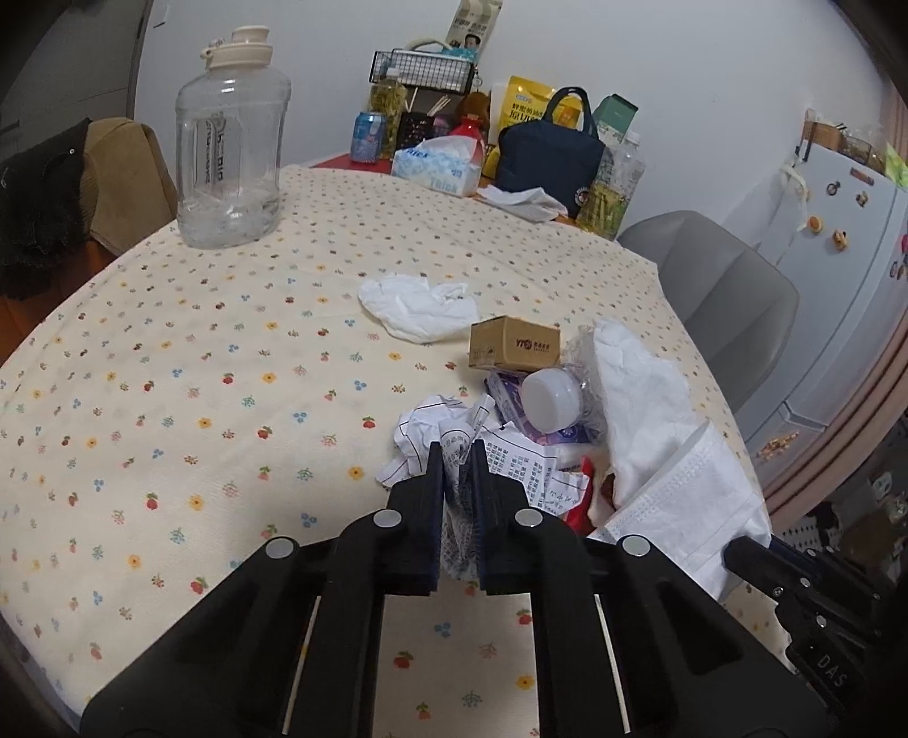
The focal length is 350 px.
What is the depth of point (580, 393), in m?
0.162
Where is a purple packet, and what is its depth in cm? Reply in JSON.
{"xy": [511, 397], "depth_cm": 19.6}
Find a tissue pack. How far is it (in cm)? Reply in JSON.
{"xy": [437, 168], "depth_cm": 51.0}
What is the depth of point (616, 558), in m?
0.064
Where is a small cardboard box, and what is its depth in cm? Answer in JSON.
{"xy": [513, 343], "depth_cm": 18.1}
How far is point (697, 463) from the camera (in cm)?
12.9
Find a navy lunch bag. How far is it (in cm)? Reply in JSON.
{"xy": [550, 151], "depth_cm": 58.4}
